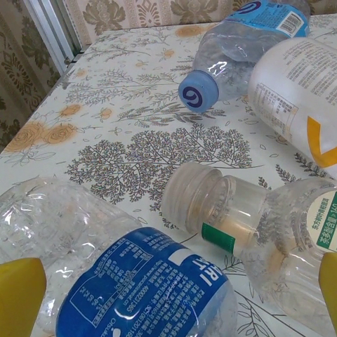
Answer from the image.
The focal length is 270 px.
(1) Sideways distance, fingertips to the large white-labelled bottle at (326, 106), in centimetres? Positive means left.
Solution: -8.7
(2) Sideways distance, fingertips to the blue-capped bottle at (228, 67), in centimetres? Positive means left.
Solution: -4.3
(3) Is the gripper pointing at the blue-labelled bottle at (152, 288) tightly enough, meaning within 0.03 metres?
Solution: yes
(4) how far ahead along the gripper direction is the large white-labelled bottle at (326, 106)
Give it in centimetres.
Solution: 9.0
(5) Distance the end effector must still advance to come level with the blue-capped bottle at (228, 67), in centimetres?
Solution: 17.2
